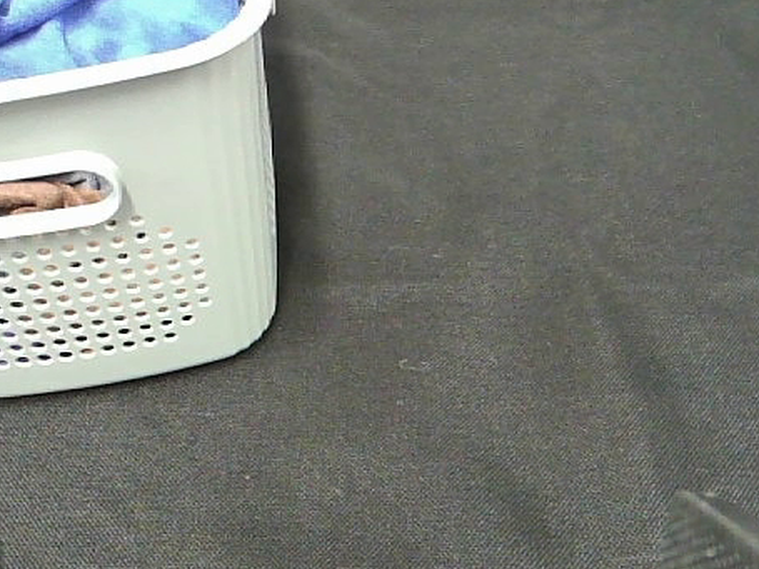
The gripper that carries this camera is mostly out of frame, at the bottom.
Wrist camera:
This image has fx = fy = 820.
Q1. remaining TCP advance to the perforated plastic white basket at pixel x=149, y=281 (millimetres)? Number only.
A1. 267

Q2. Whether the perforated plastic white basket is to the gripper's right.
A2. No.

